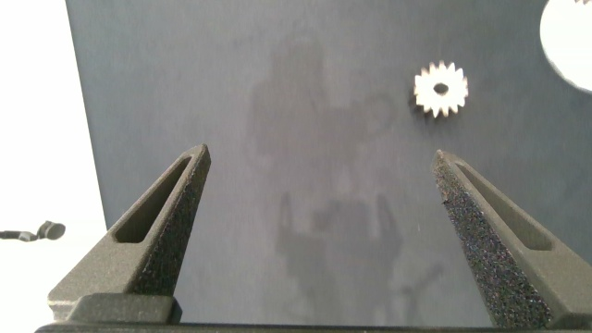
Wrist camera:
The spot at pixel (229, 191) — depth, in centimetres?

34.1 centimetres

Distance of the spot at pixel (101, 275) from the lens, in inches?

2.6 inches

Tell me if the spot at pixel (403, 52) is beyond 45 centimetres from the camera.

no

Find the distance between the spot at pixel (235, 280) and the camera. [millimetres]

332 millimetres

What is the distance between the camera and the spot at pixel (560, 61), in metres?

0.304 metres

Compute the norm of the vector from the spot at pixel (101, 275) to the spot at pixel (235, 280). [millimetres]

285 millimetres

